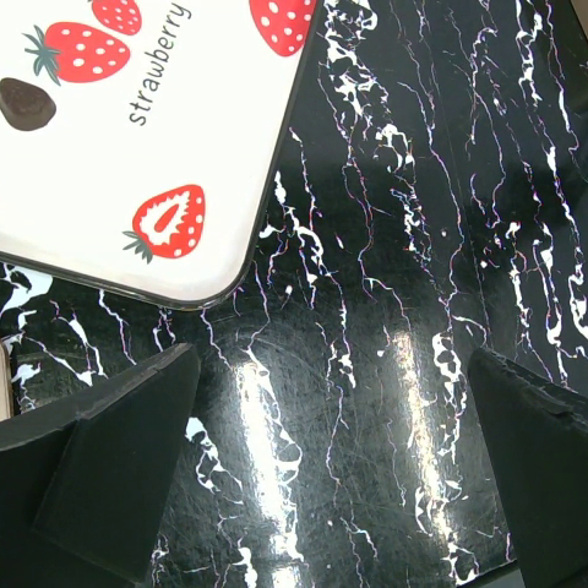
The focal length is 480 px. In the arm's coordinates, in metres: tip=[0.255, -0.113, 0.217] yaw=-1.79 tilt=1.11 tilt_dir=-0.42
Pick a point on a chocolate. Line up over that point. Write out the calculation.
Chocolate: pixel (28, 109)
Going straight down, the gripper lands at: (226, 379)
Error right in the image ~ -0.141 m
Error up in the image ~ 0.172 m
Image right, in the arm's axes = (cos(yaw), sin(yaw)) = (cos(-1.79), sin(-1.79)) = (-0.217, -0.976)
Image up, in the arm's axes = (-sin(yaw), cos(yaw)) = (0.976, -0.217)
Move = error right * image right + error up * image up = -0.141 * (-0.217, -0.976) + 0.172 * (0.976, -0.217) = (0.198, 0.100) m
Target = tip + move = (0.255, -0.113) + (0.198, 0.100) = (0.453, -0.013) m
Distance to move = sqrt(0.198**2 + 0.100**2) = 0.222 m
Lined up before moving (within 0.02 m)? 0.222 >= 0.02, so no
